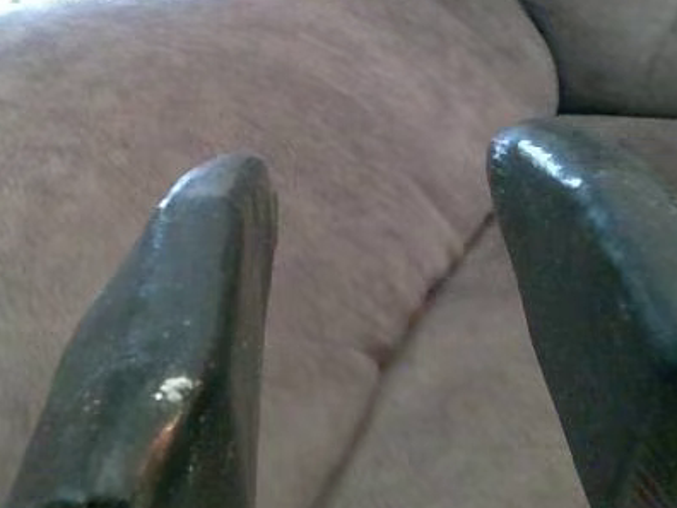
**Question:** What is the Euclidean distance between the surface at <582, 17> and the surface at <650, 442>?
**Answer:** 527 mm.

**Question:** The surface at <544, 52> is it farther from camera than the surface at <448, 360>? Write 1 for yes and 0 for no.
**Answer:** 1

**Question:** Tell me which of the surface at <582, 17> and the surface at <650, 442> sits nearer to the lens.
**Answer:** The surface at <650, 442>.

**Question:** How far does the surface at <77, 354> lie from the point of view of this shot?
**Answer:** 61 mm.

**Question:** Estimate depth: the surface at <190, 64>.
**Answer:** 283 mm.

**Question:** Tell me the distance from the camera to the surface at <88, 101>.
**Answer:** 246 mm.

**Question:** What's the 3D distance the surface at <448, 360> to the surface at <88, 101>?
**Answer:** 184 mm.

